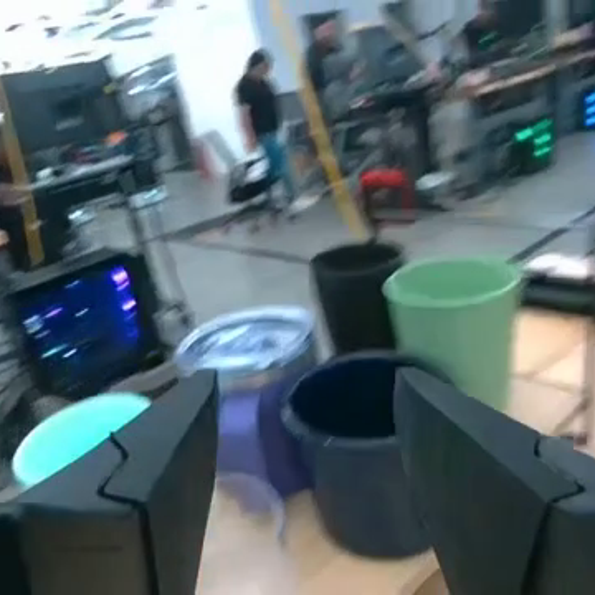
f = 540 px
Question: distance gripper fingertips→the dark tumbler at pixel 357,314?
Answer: About 296 millimetres

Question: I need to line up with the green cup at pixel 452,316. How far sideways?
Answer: 106 millimetres to the right

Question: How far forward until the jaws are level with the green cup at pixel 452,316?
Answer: About 207 millimetres

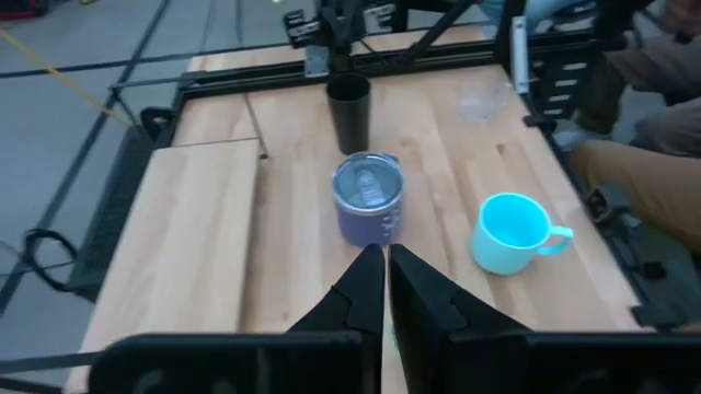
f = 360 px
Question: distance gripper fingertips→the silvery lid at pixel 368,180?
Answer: About 385 millimetres

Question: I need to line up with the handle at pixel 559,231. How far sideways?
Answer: 250 millimetres to the right

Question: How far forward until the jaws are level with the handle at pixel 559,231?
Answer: About 311 millimetres

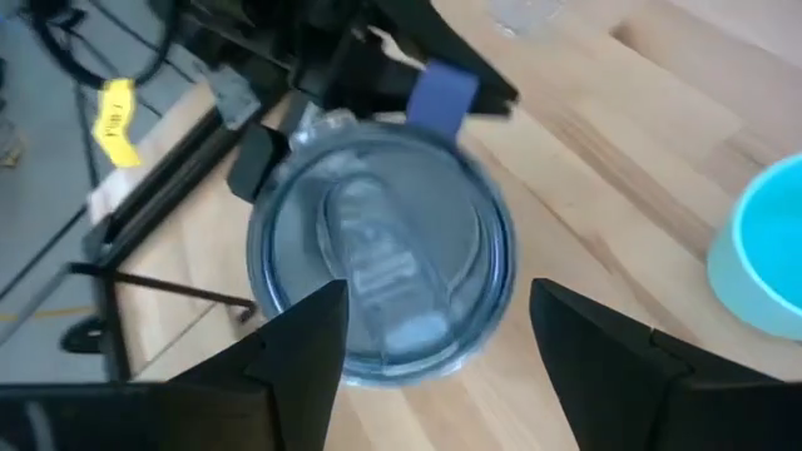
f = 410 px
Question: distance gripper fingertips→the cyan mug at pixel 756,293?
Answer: About 181 millimetres

